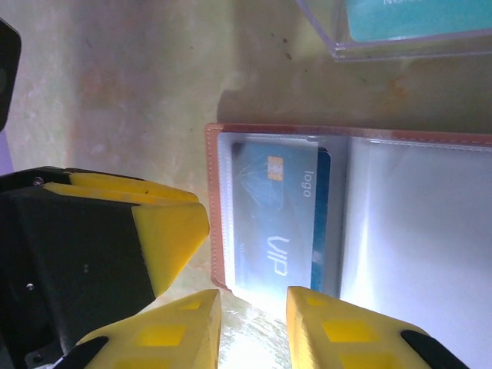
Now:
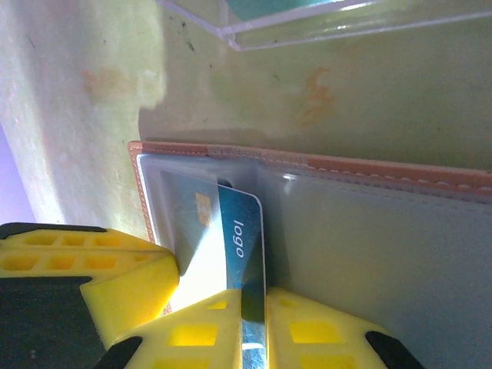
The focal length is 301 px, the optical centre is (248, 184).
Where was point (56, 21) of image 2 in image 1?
[131, 28]
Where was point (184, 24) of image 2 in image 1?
[285, 40]
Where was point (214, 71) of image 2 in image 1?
[308, 74]
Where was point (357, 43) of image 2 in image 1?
[428, 62]
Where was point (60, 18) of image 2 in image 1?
[137, 25]
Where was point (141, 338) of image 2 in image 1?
on the gripper
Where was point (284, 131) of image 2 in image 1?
[364, 116]
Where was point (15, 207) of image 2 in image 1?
hidden
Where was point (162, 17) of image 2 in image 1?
[264, 33]
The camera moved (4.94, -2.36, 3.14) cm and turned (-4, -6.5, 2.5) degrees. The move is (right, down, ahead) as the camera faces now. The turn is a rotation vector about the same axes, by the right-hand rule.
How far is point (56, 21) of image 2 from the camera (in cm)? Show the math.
Match in image 1: (131, 28)
Lens distortion: small
Without the rotation = (131, 28) rotated by (4, 6.5, -2.5) degrees = (158, 12)
Disparity in x = 158 - 56 = 102 px
Pixels from centre = 158 - 248 = -90 px
Depth = (focal length * move right - pixels from centre * move ahead) / disparity = (301 * 4.94 - (-90) * 3.14) / 102 = (1486.94 - (-282.6)) / 102 = 1769.54 / 102 = 17.3 cm
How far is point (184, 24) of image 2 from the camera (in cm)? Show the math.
Match in image 1: (285, 40)
Lens distortion: small
Without the rotation = (285, 40) rotated by (4, 6.5, -2.5) degrees = (315, 8)
Disparity in x = 315 - 184 = 131 px
Pixels from centre = 315 - 248 = 67 px
Depth = (focal length * move right - pixels from centre * move ahead) / disparity = (301 * 4.94 - 67 * 3.14) / 131 = (1486.94 - 210.38) / 131 = 1276.56 / 131 = 9.7 cm
